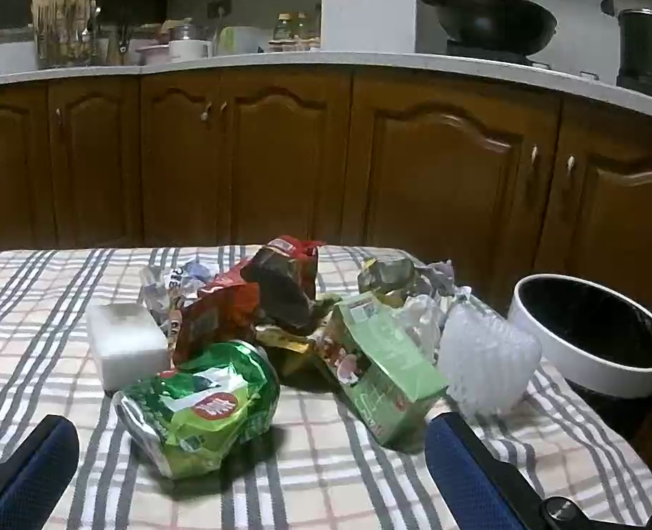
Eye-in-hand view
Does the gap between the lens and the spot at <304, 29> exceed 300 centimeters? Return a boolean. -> False
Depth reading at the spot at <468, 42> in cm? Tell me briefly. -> About 94.1 centimeters.
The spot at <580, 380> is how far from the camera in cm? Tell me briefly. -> Looks like 32.9 centimeters.
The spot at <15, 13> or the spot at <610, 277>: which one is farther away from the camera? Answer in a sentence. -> The spot at <15, 13> is farther.
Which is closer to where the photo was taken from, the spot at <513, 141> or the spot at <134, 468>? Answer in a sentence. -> The closer one is the spot at <134, 468>.
